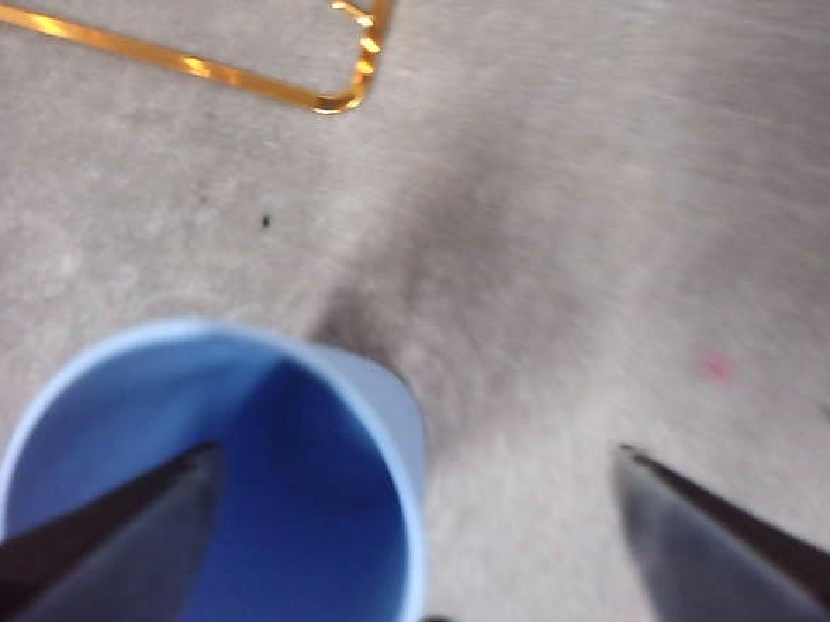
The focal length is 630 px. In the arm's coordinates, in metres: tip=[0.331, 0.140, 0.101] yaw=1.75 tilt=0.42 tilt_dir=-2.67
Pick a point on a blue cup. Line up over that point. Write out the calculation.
Blue cup: at (310, 583)
Going straight down, the gripper lands at: (428, 458)
Error right in the picture ≈ -0.038 m
Error up in the picture ≈ -0.043 m
Picture right, in the arm's axes = (cos(yaw), sin(yaw)) = (cos(1.75), sin(1.75)) = (-0.178, 0.984)
Picture up, in the arm's axes = (-sin(yaw), cos(yaw)) = (-0.984, -0.178)
Move = error right × picture right + error up × picture up = -0.038 × (-0.178, 0.984) + (-0.043) × (-0.984, -0.178) = (0.049, -0.030) m
New position = tip + move = (0.331, 0.140) + (0.049, -0.030) = (0.380, 0.110) m
Distance to move = √(0.049² + (-0.030)²) = 0.057 m
Lined up before moving (within 0.02 m)? 0.057 ≥ 0.02, so no
